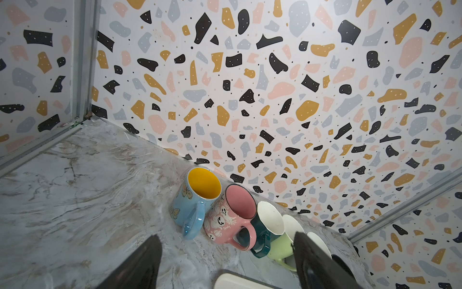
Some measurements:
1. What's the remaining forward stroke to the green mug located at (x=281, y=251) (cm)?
~20.1 cm.
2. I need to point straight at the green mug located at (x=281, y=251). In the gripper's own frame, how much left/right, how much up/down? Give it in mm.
Right by 140 mm / down by 310 mm.
